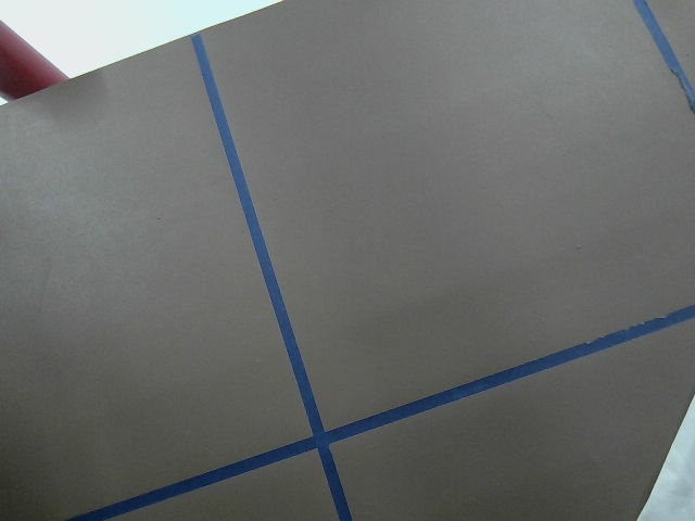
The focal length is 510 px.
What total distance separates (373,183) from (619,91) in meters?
0.235

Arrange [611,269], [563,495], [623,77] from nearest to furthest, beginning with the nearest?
[563,495]
[611,269]
[623,77]

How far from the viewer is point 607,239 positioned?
0.428m

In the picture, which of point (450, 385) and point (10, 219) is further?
point (10, 219)

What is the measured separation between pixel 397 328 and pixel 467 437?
104 mm

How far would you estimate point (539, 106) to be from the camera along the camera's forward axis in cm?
45.4

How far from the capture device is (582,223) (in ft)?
1.419

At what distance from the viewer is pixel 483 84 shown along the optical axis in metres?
0.462

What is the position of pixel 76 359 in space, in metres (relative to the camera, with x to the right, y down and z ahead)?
(-0.242, 0.086, 0.449)

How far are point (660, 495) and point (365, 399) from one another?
238 millimetres

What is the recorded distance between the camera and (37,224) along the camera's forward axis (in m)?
0.476

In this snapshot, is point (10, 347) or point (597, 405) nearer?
point (597, 405)

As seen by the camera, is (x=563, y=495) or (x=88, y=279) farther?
(x=88, y=279)

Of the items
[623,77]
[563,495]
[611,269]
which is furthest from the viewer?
[623,77]

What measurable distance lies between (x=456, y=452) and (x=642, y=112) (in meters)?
0.336

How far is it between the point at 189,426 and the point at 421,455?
197 mm

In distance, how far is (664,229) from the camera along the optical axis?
1.396ft

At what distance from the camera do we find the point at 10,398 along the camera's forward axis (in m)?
0.448

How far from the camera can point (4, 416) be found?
17.55 inches

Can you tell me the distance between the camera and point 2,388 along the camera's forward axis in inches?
17.73

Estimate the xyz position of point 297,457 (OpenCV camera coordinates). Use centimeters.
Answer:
(-4.2, 16.1, 41.9)

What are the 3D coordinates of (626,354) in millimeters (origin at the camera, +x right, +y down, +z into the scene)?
(226, 74, 411)

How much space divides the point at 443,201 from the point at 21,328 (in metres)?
0.399
